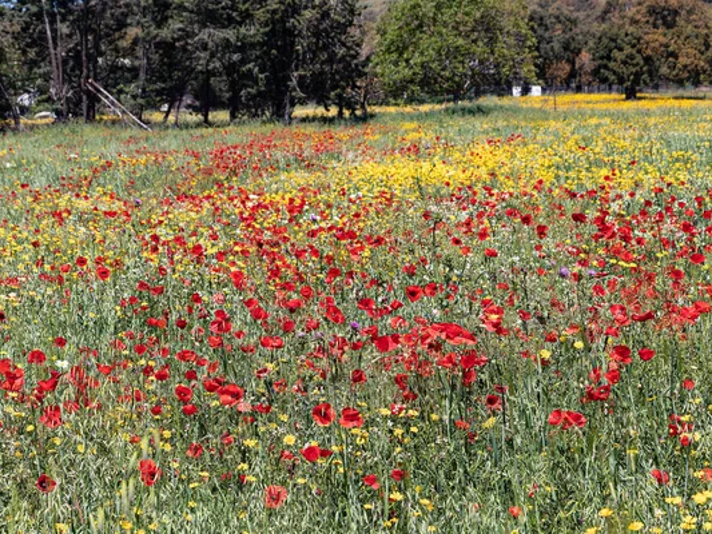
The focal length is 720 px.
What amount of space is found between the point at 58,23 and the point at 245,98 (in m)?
9.52

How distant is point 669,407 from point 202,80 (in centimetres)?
3830

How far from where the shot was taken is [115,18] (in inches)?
1525

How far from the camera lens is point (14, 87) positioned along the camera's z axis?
1720 inches

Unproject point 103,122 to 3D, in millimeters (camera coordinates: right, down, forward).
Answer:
(-11760, -6750, 33267)

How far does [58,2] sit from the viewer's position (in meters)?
34.4

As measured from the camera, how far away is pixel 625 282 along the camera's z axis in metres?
4.82

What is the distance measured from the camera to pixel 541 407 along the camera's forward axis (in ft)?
10.1

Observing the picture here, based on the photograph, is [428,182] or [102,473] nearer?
[102,473]

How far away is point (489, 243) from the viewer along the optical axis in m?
6.41

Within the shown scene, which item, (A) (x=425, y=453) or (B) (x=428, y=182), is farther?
(B) (x=428, y=182)

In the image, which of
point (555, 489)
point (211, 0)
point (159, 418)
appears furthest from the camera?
point (211, 0)

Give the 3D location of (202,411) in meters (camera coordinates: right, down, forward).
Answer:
(-0.71, 0.67, 3.29)

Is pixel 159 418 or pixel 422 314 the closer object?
pixel 159 418

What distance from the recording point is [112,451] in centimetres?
302

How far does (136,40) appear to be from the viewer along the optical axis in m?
42.8

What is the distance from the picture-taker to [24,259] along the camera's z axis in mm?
6737

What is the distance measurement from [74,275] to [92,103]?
1288 inches

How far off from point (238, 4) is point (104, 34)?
14.4m

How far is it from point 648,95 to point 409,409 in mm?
73013

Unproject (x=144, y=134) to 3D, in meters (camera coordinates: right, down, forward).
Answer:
(-7.00, -4.41, 23.70)

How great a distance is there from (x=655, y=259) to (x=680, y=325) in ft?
7.23

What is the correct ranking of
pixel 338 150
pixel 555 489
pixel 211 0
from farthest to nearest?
1. pixel 211 0
2. pixel 338 150
3. pixel 555 489
